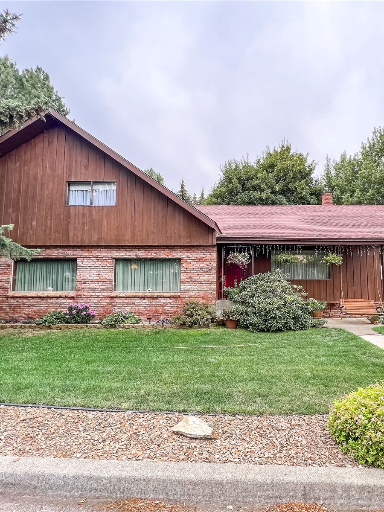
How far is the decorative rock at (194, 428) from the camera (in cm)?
268.2
